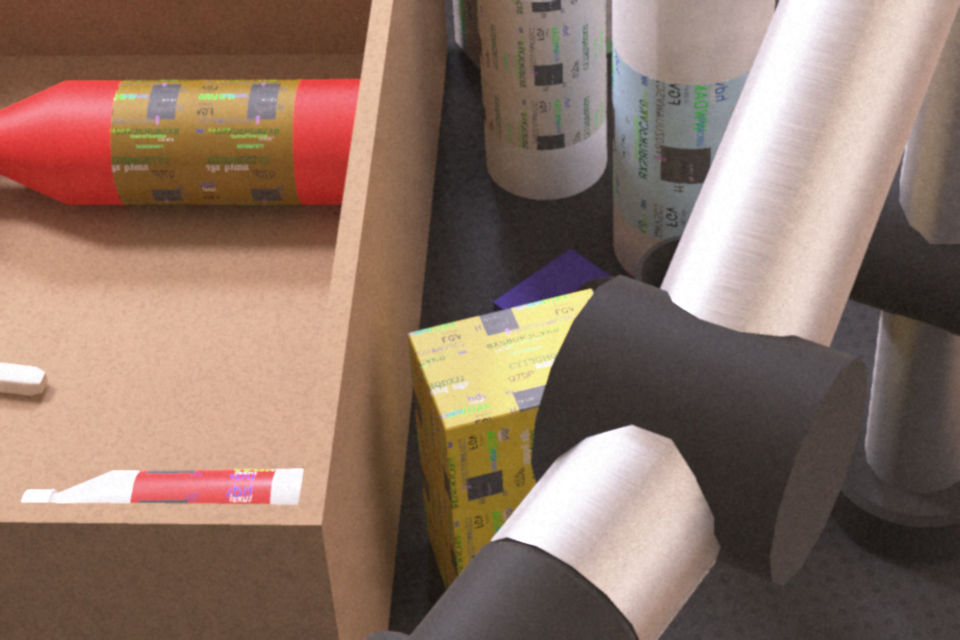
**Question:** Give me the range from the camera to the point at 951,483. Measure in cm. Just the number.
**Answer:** 109

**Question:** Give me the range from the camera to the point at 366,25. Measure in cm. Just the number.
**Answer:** 141

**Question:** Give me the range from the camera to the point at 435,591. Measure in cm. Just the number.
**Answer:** 110

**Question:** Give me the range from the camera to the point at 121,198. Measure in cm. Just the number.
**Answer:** 129

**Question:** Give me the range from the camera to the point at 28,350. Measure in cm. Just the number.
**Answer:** 124

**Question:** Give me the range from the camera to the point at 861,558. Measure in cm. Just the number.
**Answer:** 110

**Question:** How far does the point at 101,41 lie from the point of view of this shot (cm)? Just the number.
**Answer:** 143

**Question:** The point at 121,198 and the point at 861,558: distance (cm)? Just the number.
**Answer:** 50

